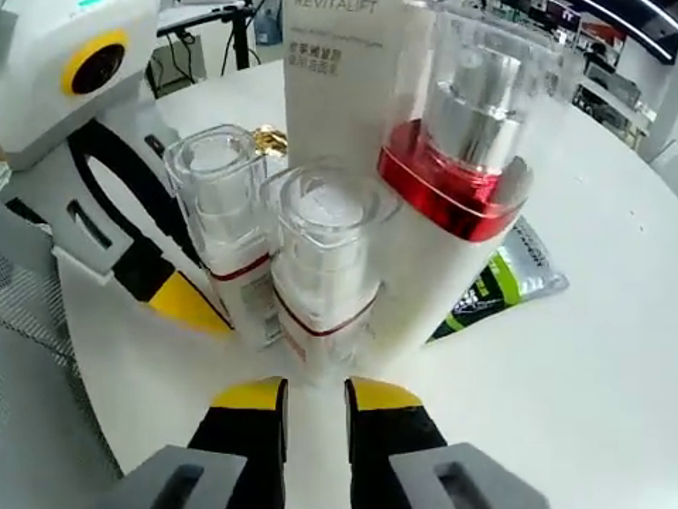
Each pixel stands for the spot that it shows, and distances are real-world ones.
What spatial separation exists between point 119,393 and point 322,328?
0.479ft

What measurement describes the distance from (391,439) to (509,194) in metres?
0.074

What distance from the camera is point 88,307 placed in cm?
16.0

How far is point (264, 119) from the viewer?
327 millimetres

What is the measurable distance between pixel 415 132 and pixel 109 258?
123 mm

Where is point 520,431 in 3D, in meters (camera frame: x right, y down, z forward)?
(0.113, 0.109, 0.134)

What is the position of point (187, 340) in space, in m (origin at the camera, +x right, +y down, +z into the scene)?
(-0.091, 0.053, 0.159)

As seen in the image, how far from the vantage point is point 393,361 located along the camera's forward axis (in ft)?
0.470

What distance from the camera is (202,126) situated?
315 millimetres

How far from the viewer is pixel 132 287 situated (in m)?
0.106

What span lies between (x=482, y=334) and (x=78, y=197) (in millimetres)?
233

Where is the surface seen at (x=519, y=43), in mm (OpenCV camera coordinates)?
(38, -43, 42)

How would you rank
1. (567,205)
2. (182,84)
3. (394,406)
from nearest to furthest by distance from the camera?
(394,406) < (567,205) < (182,84)

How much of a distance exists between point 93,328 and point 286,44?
209mm

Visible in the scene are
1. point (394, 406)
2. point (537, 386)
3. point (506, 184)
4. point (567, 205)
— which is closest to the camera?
point (506, 184)

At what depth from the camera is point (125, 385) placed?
13.4 cm

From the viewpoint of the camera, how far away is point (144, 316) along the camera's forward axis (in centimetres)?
16.4

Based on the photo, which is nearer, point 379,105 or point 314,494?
point 379,105

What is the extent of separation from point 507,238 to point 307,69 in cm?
21.7

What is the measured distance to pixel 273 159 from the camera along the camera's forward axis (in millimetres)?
274

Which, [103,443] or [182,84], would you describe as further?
[182,84]

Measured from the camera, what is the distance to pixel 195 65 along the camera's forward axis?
1.438 metres

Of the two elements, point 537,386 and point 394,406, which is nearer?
point 394,406
